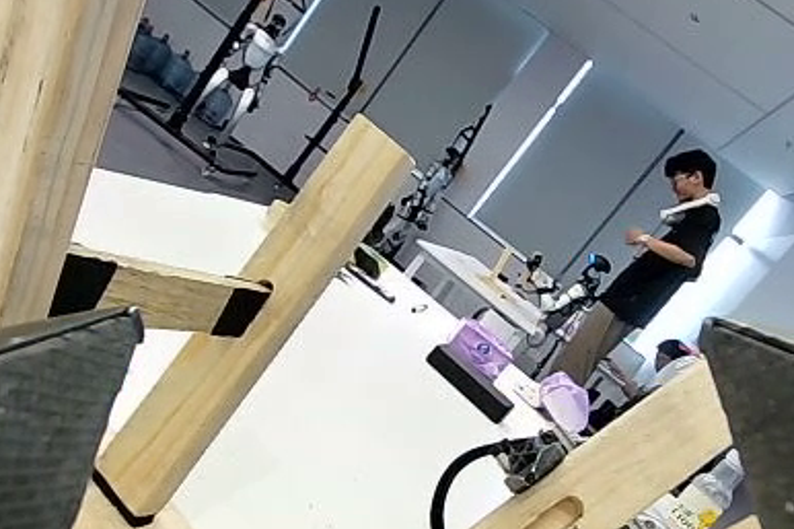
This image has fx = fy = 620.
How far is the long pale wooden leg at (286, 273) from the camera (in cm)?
29.7
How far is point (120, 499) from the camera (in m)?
0.306
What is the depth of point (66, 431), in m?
0.080
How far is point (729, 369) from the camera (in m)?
0.089
